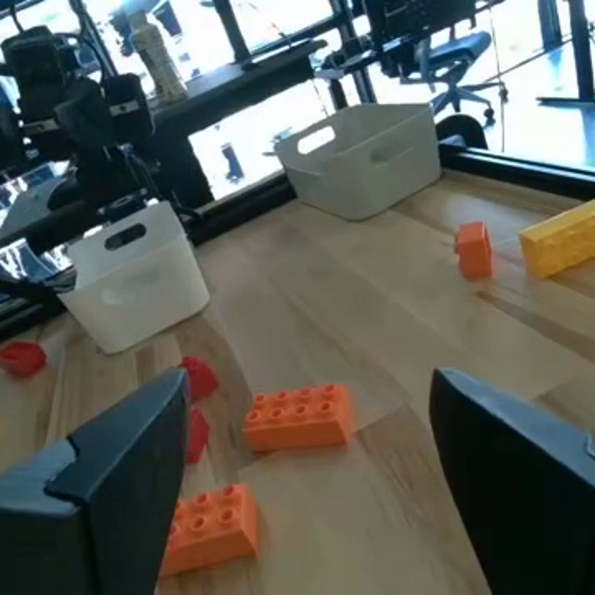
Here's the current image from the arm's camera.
To correct an aim that landed on the orange brick at (473, 237) when the yellow block at (579, 233) was the target, which way in the image should it move, right or left? Answer: Right
If the picture loses rows of pixels from its top, does the red block at (200, 374) outlast the orange block at (215, 518)? Answer: No
A laser rangefinder at the camera fires one pulse that strikes both the orange block at (215, 518) and the orange brick at (473, 237). Does the reflection off the orange block at (215, 518) come back later? Answer: No
To tow the orange brick at (473, 237) toward the nearer side edge of the picture, do you pull it left? Answer: No
Sweeping across the image from its right edge, which of the orange block at (215, 518) or the yellow block at (579, 233) would the gripper draw level with first? Answer: The yellow block
Scanning the photo from its left edge to its right, does the centre come after or before the red block at (200, 374)? Answer: After
